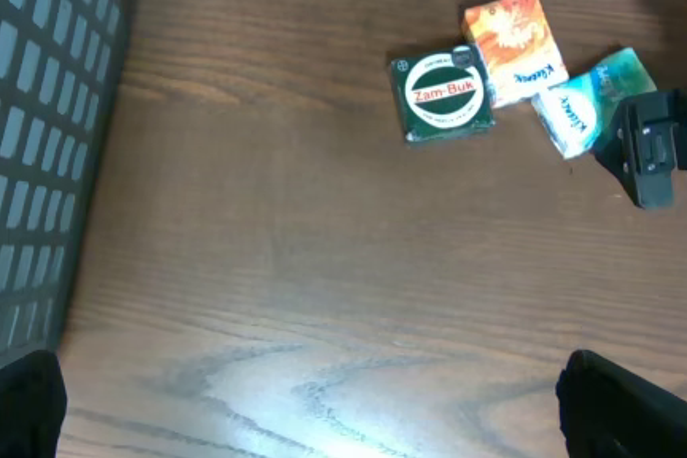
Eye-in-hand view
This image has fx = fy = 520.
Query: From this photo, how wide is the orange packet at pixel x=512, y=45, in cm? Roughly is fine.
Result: Close to 5cm.
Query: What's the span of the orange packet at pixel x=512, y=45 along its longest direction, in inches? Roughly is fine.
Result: Best guess, 3in.
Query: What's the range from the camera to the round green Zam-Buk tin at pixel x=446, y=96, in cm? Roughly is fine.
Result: It's roughly 37cm from the lens.
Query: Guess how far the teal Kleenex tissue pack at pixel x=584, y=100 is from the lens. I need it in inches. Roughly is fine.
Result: About 14in from the camera.
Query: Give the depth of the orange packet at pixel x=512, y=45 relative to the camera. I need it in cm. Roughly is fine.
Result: Somewhere near 37cm.
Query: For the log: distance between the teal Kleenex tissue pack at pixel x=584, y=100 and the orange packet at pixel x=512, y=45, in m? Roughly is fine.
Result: I'd say 0.06m.
